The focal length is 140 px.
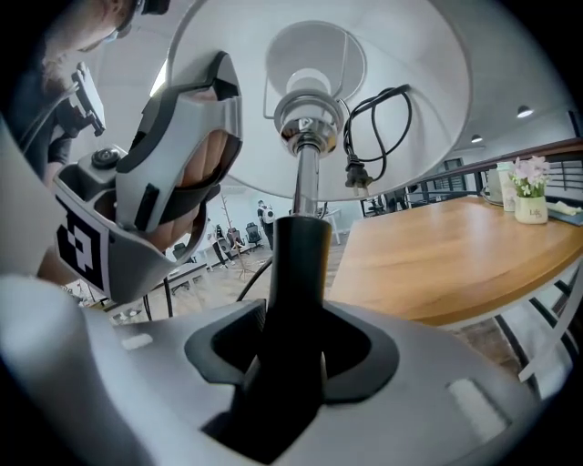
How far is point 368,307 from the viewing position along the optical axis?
20.2 centimetres

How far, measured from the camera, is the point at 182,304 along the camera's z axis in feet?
6.358

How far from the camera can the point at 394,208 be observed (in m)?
2.330
